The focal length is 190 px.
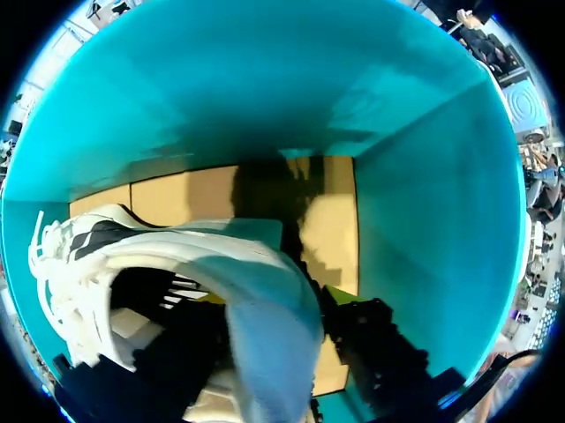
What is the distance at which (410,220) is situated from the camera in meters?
0.087

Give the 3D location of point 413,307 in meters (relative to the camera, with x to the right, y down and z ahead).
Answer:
(0.078, 0.054, 0.079)

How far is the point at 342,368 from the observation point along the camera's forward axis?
5.96 inches

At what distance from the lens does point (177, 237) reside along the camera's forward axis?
0.077m

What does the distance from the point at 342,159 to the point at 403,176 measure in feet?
0.222

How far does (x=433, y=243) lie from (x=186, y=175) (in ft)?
0.578

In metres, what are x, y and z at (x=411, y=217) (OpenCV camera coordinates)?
(0.073, 0.001, 0.086)

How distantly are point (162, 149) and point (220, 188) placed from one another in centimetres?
6.0

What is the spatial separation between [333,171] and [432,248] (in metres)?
0.101

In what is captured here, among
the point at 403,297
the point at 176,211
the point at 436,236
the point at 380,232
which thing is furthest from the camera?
the point at 176,211

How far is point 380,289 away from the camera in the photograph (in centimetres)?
11.8

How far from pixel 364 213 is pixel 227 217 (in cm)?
11.0

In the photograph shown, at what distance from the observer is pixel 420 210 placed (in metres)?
0.078

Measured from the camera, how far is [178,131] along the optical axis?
0.074 meters

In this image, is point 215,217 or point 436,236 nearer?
point 436,236

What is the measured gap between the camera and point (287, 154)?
0.133 meters

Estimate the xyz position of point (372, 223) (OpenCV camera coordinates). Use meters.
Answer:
(0.069, 0.006, 0.129)

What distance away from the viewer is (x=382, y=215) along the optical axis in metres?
0.116

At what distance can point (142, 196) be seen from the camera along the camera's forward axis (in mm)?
137

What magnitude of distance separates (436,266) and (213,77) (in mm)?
120

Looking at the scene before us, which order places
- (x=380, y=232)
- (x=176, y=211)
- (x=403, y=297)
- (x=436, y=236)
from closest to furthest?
1. (x=436, y=236)
2. (x=403, y=297)
3. (x=380, y=232)
4. (x=176, y=211)

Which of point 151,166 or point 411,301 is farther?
point 151,166

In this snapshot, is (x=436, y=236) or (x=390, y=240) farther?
(x=390, y=240)
